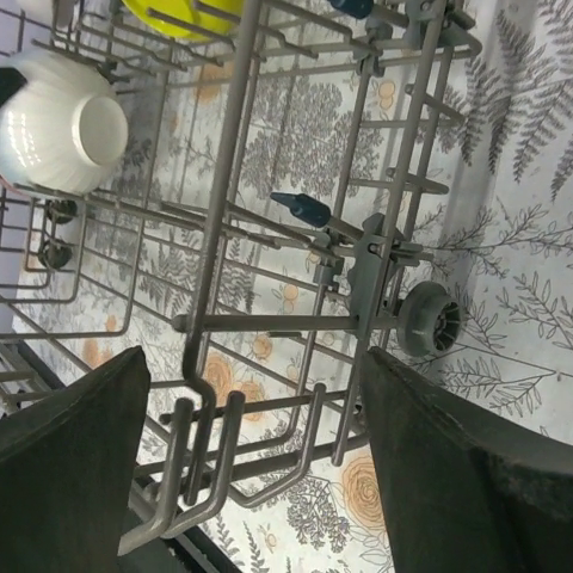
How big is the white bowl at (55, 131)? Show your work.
Actual size ≈ 9.7 cm
Edge pixels: (35, 184), (83, 64)
Size in pixels = √((83 − 35)² + (184 − 64)²) = 129 px
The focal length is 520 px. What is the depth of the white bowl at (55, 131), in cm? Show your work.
Distance from the camera = focal length × actual size ÷ size in pixels = 520 × 9.7 ÷ 129 = 39.1 cm
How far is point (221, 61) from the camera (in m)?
0.398
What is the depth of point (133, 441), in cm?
13.0
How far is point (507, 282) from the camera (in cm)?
23.4
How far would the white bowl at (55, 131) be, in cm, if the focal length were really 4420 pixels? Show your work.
Distance from the camera = focal length × actual size ÷ size in pixels = 4420 × 9.7 ÷ 129 = 332.4 cm
